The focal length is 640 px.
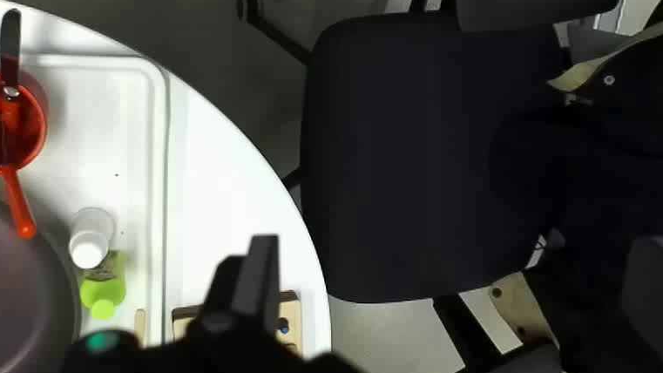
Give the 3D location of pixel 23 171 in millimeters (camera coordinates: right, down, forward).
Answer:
(-309, -15, 641)

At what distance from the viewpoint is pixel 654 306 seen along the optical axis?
0.150m

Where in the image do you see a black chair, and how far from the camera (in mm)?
(416, 158), 1019 mm

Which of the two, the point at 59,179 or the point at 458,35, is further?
the point at 458,35

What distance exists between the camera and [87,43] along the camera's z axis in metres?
0.624

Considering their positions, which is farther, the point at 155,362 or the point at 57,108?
the point at 57,108

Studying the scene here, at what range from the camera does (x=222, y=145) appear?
0.688 m

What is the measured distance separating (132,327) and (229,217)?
0.540 feet

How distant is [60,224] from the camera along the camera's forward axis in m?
0.668

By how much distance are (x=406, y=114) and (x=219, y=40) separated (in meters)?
0.571

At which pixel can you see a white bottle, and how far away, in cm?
[91,240], 61.5 cm

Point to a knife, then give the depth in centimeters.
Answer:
(9, 40), 48.8 centimeters

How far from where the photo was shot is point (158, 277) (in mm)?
698

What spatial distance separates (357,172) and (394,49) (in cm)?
19.7

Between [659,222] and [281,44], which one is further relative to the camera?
[281,44]

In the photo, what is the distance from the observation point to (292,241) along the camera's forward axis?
0.744m

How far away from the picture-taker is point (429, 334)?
174.5 cm

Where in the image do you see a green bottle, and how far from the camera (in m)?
(106, 284), 0.604 m

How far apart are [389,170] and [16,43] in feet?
2.052

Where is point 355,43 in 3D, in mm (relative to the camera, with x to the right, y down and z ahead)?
(36, -212, 945)

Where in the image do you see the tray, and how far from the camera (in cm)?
(98, 124), 64.7 cm

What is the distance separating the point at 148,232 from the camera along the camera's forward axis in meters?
0.690
